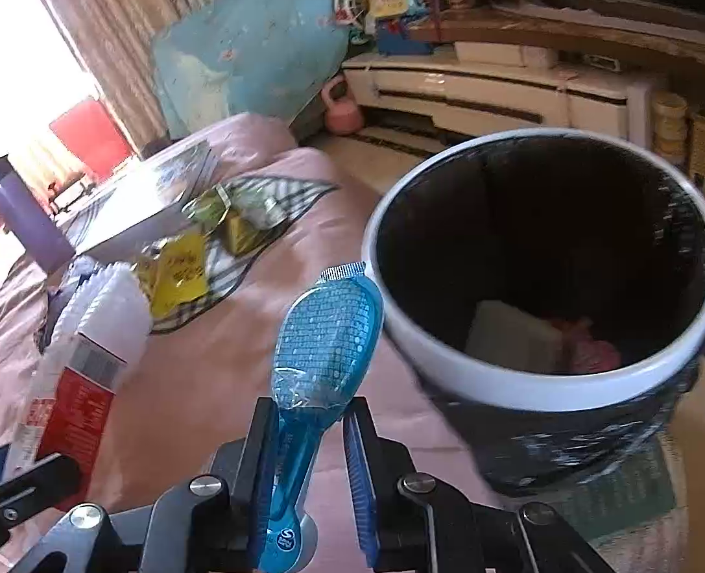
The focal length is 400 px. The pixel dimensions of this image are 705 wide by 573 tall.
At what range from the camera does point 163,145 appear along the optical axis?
2.154 m

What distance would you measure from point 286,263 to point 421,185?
0.104 meters

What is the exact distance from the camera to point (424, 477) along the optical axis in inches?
3.15

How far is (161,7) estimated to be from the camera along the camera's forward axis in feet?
5.771

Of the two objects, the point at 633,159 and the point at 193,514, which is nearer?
the point at 193,514

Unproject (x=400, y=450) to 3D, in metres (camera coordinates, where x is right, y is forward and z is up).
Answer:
(0.013, 0.094, -0.040)

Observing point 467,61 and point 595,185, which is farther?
point 467,61

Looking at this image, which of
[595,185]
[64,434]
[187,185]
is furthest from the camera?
[187,185]

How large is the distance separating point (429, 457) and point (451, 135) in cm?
132.5

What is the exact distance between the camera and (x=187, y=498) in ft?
0.221

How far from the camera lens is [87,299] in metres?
0.232

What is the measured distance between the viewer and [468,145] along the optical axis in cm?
26.5

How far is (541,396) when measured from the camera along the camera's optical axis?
13.4 cm

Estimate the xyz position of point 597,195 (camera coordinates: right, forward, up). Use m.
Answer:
(0.173, 0.237, 0.065)

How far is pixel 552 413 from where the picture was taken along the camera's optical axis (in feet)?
0.453

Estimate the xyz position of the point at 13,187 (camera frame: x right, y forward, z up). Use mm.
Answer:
(-463, 394, 147)

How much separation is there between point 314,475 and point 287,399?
0.201ft

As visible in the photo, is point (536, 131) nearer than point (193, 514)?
No

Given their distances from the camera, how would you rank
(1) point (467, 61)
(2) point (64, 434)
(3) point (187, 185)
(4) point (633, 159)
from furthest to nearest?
(1) point (467, 61), (3) point (187, 185), (4) point (633, 159), (2) point (64, 434)

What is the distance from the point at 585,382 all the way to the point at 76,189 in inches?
158.28

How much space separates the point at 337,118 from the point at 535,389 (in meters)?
1.674

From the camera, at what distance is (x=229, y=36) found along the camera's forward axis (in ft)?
5.001

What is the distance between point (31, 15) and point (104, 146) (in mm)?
1503
